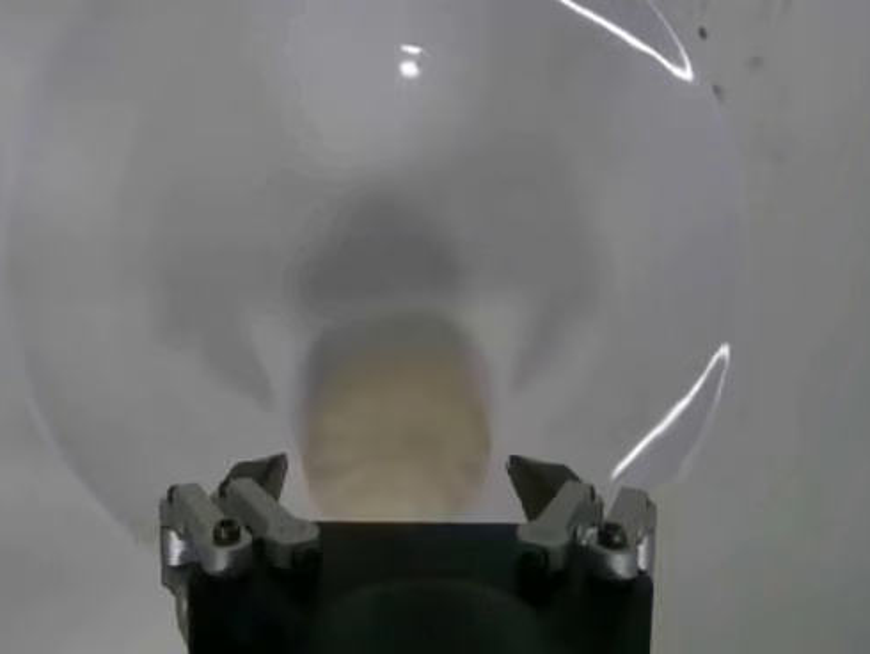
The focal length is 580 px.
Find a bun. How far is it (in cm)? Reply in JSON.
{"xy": [393, 427], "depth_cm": 26.3}
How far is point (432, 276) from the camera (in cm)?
26.5
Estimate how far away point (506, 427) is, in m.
0.266
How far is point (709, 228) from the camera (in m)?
0.264
